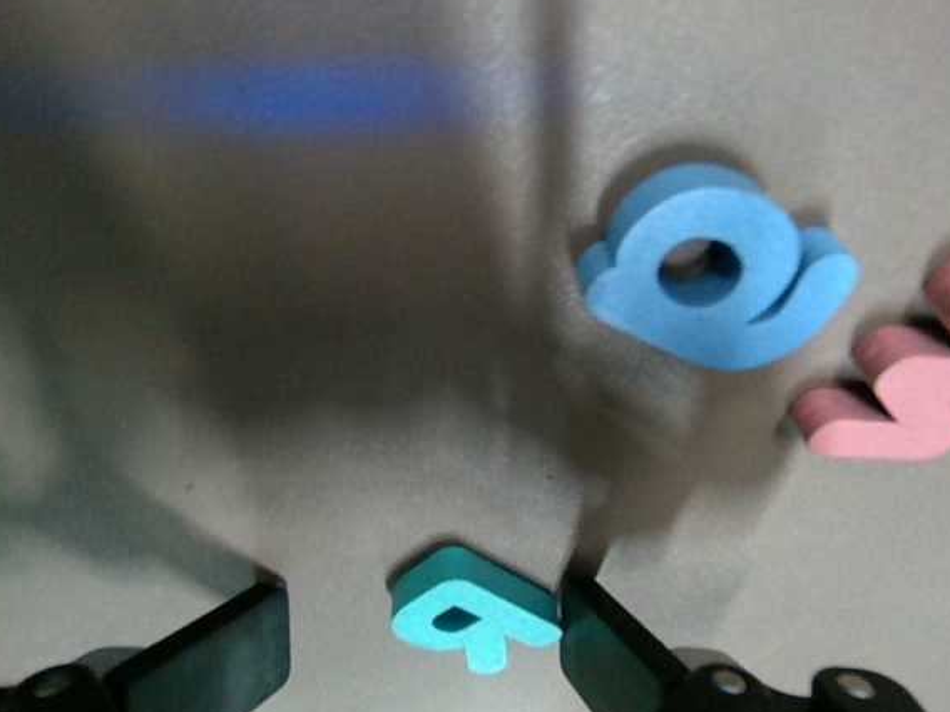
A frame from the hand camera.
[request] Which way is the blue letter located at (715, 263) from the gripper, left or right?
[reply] right
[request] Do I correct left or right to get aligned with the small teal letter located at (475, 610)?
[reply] right
